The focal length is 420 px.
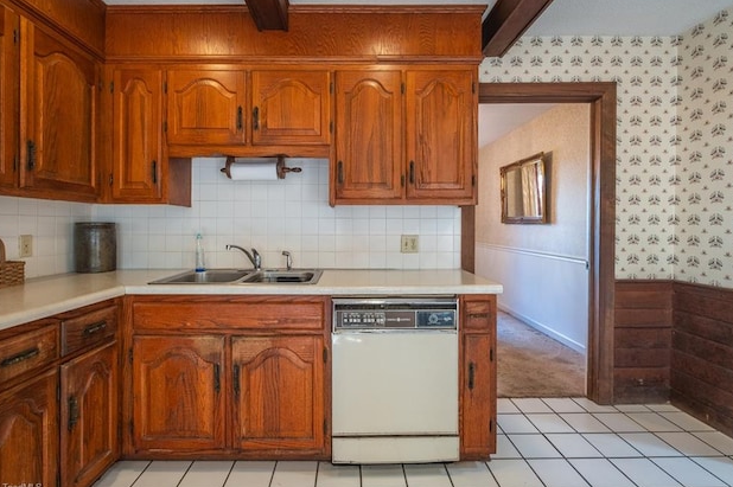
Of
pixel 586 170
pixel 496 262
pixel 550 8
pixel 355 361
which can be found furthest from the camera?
pixel 496 262

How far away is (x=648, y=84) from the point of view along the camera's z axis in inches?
105

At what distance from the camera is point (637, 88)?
2.66m

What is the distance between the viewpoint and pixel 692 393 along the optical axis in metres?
2.51

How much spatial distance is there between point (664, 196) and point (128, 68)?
3.28 metres

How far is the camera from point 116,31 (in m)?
2.21

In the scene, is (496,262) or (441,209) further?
(496,262)

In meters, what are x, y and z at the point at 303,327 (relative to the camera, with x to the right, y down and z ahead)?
(-0.30, 0.39, 1.94)

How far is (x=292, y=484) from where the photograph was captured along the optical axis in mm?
1837

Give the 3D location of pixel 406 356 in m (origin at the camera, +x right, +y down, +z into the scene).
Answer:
(0.18, 0.52, 1.92)

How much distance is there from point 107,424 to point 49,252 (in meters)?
0.99

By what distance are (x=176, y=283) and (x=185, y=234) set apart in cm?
64

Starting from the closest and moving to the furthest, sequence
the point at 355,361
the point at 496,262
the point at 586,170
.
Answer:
the point at 355,361, the point at 586,170, the point at 496,262

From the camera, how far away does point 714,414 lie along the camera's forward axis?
2.34 m

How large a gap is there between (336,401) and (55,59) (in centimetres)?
200

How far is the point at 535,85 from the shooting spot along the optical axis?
8.69 ft

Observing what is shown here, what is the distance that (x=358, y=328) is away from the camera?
192cm

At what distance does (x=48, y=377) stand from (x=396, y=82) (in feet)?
6.55

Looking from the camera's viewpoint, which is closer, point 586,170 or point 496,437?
point 496,437

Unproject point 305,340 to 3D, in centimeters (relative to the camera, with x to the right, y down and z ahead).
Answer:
(-28, 45, 194)

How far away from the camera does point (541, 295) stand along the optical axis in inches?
179

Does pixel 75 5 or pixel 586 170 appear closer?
pixel 75 5

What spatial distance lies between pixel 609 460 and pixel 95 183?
2.94 m
